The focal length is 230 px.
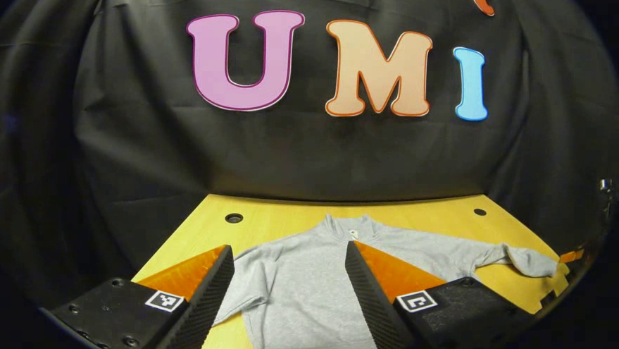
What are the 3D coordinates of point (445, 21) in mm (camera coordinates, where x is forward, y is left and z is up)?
(459, -458, 528)

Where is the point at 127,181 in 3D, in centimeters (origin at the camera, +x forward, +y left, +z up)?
(54.3, 57.1, -4.6)

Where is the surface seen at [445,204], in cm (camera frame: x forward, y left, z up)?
(70.8, -49.3, -13.8)

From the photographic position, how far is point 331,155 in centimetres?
64.4

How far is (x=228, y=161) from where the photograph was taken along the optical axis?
0.65 meters

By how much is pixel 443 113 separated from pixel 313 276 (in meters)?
0.63

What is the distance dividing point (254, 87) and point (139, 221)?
63.0 centimetres

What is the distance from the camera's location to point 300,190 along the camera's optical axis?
69.6 centimetres

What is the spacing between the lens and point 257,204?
0.70 metres

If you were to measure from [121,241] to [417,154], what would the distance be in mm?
1077

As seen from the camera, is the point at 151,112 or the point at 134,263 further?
the point at 134,263

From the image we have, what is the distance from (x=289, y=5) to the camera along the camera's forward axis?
41.8 centimetres

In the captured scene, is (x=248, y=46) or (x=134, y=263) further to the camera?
(x=134, y=263)

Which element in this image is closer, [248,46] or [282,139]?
[248,46]

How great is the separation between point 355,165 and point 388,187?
14.7 centimetres

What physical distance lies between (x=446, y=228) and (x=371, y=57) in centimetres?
59.7

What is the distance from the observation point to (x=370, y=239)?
1.796 ft

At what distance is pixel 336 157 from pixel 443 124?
368 mm

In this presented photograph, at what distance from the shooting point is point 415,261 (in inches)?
17.53

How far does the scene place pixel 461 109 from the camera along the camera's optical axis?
1.938ft

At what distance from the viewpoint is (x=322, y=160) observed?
25.60 inches
